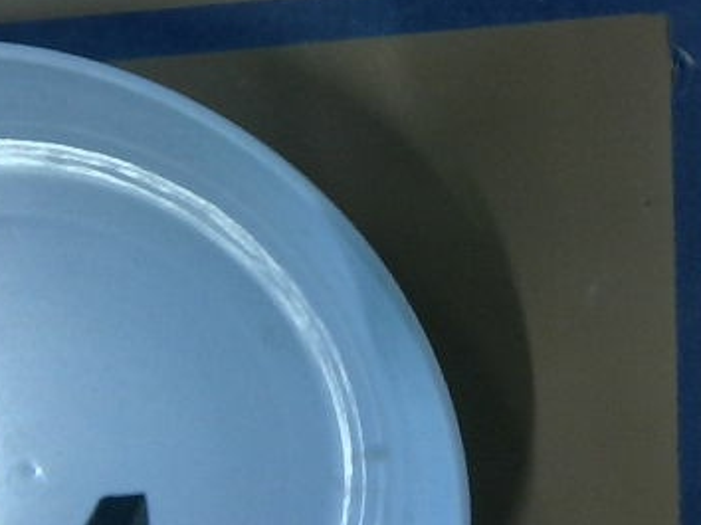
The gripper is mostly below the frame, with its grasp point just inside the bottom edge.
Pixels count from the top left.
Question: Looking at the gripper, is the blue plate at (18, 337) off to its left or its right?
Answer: left

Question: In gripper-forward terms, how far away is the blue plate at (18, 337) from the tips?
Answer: 5 cm

